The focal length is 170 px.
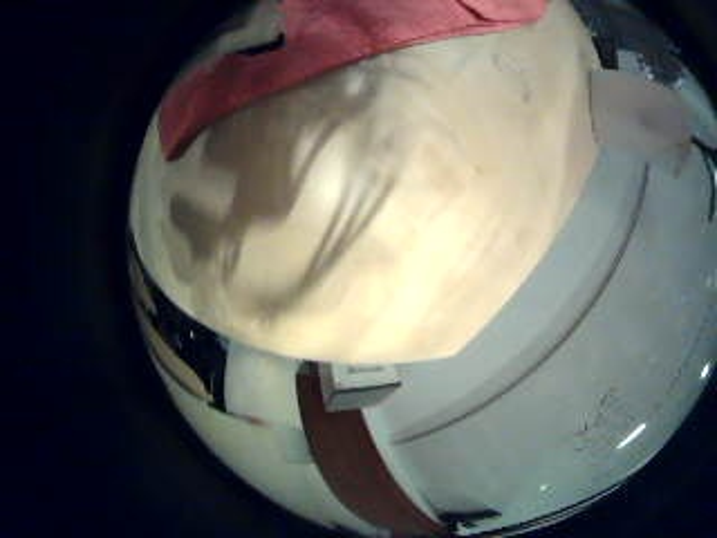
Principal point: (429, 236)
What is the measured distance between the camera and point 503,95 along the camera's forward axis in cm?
10.3

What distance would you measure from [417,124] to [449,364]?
98.7 cm

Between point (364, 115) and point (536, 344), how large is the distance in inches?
32.66

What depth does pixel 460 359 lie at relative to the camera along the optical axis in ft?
2.359

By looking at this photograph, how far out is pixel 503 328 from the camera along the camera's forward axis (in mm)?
659

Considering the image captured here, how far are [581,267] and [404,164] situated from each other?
2.569ft

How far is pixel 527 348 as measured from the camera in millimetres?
554

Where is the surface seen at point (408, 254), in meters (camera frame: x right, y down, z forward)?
(-0.017, 0.014, 0.134)

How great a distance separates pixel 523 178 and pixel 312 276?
0.689 feet

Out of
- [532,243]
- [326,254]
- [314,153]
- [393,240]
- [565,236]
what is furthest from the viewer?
[565,236]

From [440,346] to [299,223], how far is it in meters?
0.275

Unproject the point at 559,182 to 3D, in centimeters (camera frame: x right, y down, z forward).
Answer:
(18.7, -7.9, 20.0)

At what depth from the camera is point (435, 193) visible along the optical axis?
0.120 metres

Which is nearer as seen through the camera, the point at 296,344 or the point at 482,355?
the point at 296,344

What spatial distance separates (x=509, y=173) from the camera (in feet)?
0.477

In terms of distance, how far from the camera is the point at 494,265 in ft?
0.676

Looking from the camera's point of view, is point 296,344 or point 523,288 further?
point 523,288

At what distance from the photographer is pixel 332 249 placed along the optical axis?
103 mm

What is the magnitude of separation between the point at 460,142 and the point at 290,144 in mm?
107

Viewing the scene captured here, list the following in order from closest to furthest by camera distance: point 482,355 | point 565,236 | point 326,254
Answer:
point 326,254
point 565,236
point 482,355

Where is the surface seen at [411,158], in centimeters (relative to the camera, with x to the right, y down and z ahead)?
(-1.2, -5.0, 10.0)

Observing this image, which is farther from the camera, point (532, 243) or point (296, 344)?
point (532, 243)

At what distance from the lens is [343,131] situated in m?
0.075
